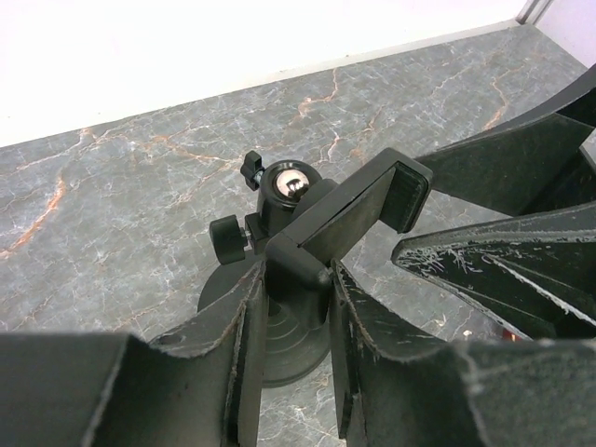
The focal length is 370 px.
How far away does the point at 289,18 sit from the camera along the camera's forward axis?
42.7 centimetres

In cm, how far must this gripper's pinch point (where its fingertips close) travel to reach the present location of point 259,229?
2.7

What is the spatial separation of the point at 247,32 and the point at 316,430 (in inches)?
16.00

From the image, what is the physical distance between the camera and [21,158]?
1.104ft

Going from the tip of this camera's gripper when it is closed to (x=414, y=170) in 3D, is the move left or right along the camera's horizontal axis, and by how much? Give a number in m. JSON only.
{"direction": "right", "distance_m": 0.044}

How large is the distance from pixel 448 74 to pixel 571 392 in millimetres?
564

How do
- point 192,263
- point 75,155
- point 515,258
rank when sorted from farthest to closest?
point 75,155 → point 192,263 → point 515,258

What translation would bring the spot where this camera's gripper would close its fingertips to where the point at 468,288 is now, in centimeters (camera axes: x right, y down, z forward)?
(7.2, 0.8, 0.5)

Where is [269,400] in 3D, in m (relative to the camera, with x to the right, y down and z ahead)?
(-0.025, 0.129, 0.267)

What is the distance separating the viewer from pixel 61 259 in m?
0.29

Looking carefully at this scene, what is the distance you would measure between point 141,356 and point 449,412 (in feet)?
0.10

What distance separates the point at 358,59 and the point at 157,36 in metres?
0.26

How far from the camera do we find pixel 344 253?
0.14m

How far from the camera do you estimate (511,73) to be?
543mm

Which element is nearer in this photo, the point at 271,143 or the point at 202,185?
the point at 202,185

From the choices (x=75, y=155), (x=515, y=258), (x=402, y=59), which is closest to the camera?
(x=515, y=258)

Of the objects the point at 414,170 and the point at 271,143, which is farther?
the point at 271,143

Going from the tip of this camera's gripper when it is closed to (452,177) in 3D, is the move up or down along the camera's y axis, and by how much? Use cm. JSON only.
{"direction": "up", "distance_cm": 4.6}

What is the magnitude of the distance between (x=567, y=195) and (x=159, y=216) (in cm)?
30.2

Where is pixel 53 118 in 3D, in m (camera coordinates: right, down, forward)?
(-0.256, -0.109, 0.370)

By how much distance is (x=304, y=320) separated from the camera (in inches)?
4.95

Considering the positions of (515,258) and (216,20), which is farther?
(216,20)

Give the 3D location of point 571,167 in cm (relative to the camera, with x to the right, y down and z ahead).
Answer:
(14.1, -3.0, 18.9)

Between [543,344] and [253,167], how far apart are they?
0.14m

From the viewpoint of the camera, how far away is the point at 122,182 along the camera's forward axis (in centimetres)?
34.1

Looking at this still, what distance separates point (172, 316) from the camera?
0.29 m

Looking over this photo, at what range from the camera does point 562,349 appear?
0.109 feet
